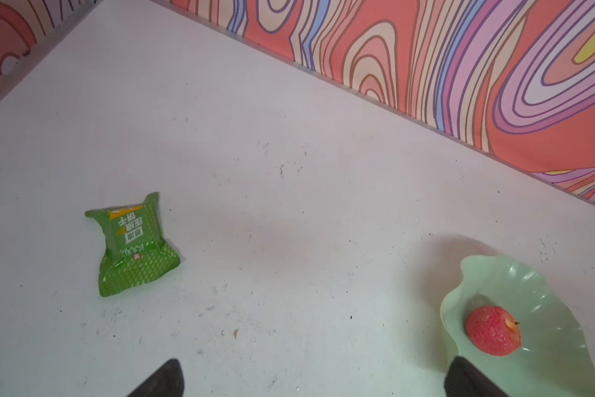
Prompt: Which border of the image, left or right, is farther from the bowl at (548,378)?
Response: left

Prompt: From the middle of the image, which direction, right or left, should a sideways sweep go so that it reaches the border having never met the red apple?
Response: left

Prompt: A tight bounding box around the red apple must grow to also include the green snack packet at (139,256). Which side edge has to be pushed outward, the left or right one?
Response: left

